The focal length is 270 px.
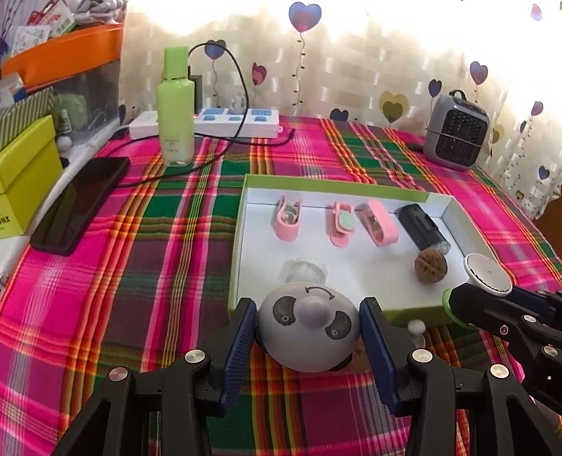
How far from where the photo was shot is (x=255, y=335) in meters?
0.113

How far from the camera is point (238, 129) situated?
37.2 centimetres

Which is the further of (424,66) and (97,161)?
(424,66)

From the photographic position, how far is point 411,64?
457 mm

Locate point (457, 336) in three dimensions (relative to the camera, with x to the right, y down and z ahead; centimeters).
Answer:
(14.5, 9.0, 17.4)

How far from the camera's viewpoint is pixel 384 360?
0.241ft

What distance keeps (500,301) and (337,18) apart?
1.712ft

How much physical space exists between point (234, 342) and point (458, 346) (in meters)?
0.187

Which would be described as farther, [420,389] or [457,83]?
[457,83]

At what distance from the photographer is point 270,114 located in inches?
16.78

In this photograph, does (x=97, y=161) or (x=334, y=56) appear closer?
(x=97, y=161)

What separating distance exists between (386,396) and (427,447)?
30 mm

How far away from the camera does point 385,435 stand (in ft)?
0.399

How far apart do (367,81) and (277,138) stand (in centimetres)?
26.3

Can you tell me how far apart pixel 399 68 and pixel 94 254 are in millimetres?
622

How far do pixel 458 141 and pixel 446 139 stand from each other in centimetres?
2.4

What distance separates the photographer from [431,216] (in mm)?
289

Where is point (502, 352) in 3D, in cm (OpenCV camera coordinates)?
(19.5, 11.1, 15.9)

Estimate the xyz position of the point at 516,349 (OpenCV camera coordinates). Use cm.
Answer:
(10.0, 5.2, 7.3)

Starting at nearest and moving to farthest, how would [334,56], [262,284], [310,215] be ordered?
[262,284]
[310,215]
[334,56]

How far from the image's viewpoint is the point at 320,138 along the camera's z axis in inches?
16.89

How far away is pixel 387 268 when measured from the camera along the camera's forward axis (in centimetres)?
22.6

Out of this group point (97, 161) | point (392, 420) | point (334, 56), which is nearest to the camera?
point (392, 420)
